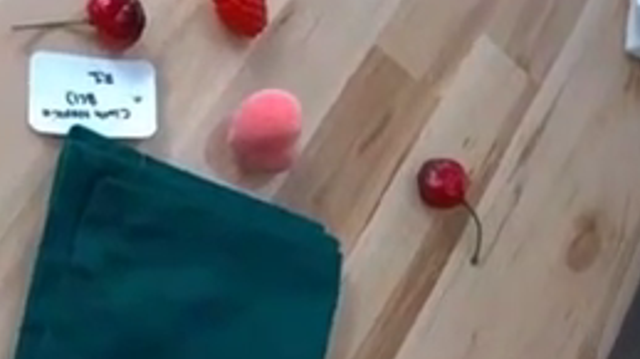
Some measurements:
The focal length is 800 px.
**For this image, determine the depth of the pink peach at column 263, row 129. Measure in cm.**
About 32.7 cm.

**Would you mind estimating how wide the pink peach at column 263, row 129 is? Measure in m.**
Roughly 0.031 m.

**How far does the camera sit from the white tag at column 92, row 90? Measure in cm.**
Its depth is about 32.4 cm.

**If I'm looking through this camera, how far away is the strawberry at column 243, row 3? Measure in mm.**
339 mm, roughly.

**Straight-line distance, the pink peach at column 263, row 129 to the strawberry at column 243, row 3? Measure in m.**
Straight line: 0.058 m.

